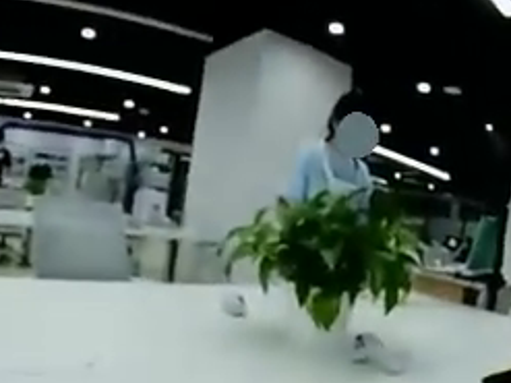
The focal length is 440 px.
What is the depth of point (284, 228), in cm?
82.1
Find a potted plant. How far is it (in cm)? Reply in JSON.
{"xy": [338, 247], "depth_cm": 72.2}
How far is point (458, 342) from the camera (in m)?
0.98
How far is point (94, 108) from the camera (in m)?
4.99
